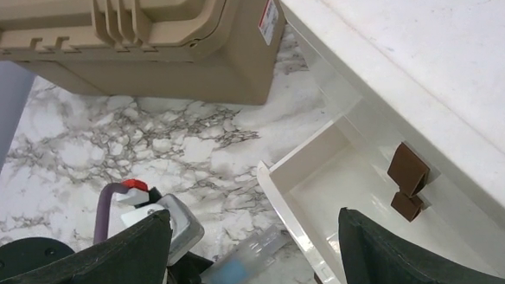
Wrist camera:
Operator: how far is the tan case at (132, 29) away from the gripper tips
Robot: 27.3 centimetres
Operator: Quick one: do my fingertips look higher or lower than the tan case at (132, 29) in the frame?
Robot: lower
